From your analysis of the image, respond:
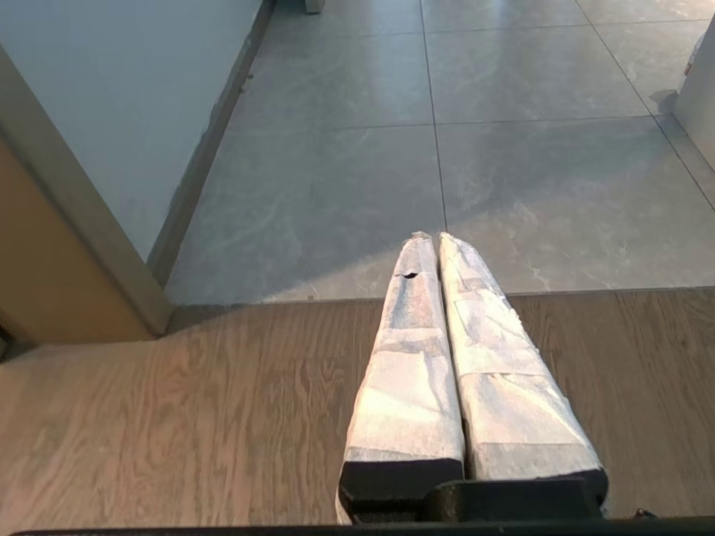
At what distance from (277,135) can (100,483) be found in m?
0.958

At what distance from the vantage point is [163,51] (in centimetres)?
110.1

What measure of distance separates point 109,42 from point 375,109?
2.433 feet

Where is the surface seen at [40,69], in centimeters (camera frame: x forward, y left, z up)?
(72.7, 44.8, 28.2)

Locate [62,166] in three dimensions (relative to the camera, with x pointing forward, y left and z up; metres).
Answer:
(0.706, 0.408, 0.141)

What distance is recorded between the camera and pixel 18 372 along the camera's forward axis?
3.074 feet

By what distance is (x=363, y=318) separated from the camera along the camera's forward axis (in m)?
0.939

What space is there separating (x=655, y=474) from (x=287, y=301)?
69.8 cm

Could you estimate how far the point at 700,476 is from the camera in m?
0.682

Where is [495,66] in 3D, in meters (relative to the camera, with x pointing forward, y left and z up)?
(1.568, -0.452, 0.657)

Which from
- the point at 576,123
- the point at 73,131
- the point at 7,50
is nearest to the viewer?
the point at 7,50

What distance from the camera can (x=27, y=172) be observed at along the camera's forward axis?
66.3cm

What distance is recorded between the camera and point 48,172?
2.248 ft

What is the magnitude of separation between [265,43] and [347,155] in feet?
2.620

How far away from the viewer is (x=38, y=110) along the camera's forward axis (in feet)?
2.191

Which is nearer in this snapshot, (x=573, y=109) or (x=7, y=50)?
(x=7, y=50)

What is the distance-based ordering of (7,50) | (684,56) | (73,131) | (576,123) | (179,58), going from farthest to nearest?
(684,56)
(576,123)
(179,58)
(73,131)
(7,50)

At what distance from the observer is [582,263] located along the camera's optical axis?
979 mm

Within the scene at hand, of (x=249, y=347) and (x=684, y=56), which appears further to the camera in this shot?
(x=684, y=56)

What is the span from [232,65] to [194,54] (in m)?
0.284

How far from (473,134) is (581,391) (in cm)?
78.7

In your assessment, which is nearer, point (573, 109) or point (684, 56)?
point (573, 109)

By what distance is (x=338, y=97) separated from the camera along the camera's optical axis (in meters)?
1.515
